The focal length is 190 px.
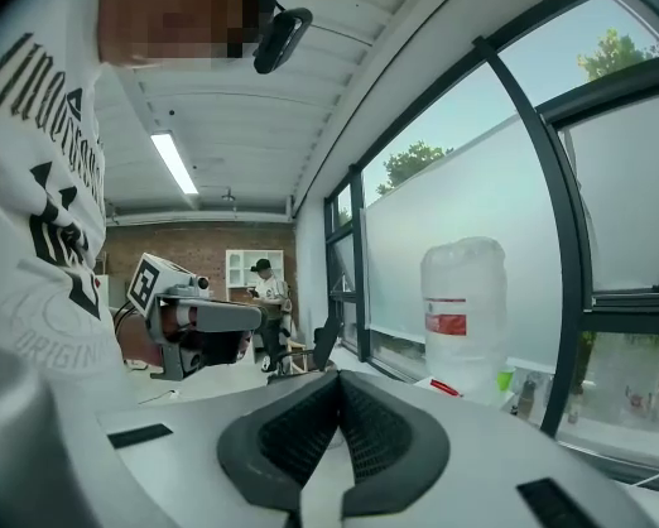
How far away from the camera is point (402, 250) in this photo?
147.8 cm

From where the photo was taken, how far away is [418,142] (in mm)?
1279

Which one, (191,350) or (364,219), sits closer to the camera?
(191,350)

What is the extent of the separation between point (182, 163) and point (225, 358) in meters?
2.296

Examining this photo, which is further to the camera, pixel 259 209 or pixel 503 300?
pixel 259 209

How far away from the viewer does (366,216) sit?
1.996m

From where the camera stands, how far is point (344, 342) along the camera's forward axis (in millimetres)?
2454

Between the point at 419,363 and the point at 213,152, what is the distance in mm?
3178

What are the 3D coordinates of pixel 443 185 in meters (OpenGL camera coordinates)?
(0.731, 0.524, -1.079)

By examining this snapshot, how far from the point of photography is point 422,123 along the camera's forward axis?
121.2 centimetres

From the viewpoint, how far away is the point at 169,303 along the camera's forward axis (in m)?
0.196

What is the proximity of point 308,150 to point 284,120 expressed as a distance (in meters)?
0.567

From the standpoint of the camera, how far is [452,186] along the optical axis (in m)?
1.015

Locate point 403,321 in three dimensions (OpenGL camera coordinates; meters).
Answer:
(0.606, -0.469, -1.451)

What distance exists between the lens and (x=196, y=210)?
3.052 m

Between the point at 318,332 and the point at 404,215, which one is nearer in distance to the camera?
the point at 404,215

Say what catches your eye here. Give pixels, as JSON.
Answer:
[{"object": "large water jug", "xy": [462, 313]}, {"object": "person", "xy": [267, 287]}]

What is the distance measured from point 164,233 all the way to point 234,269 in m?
1.608
